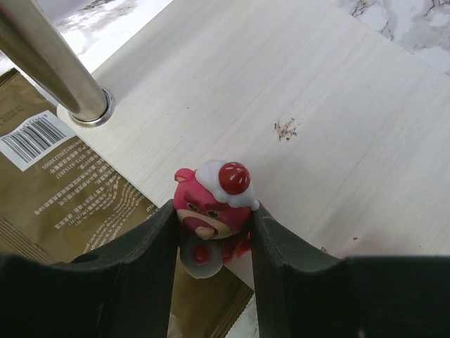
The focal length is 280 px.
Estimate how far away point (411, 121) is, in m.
0.185
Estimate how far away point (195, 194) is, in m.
0.123
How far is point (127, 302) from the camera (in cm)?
6.3
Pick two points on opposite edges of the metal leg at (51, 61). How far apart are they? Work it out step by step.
Real size ~ 2.4 cm
Opposite edges: (32, 77), (69, 47)
Apparent size = sqrt((69 - 32)**2 + (77 - 47)**2) = 48 px
